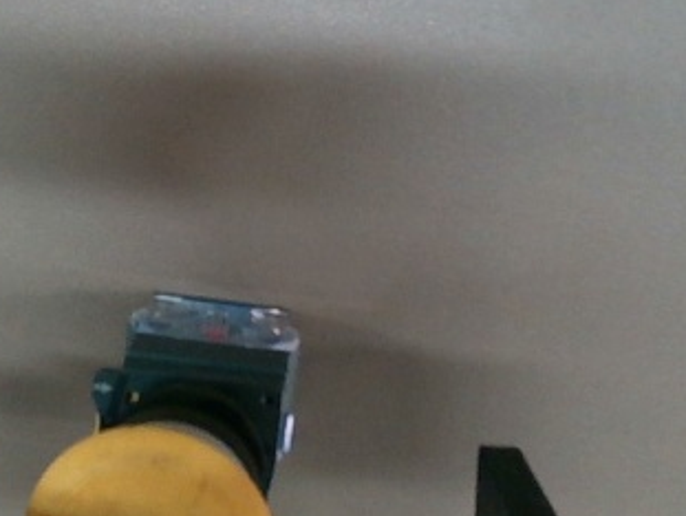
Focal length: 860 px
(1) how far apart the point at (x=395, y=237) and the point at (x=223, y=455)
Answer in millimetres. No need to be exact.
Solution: ~83 millimeters
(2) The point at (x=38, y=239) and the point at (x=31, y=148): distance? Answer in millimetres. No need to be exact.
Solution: ~21 millimeters
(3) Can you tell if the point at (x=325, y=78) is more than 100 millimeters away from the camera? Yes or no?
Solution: yes
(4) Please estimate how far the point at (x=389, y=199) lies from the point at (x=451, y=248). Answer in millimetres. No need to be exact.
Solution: ~19 millimeters
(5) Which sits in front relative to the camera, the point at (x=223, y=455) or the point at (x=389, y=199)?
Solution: the point at (x=223, y=455)
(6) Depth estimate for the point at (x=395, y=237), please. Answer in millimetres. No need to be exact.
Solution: ~199 millimeters
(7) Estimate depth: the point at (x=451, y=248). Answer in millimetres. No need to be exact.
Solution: ~201 millimeters
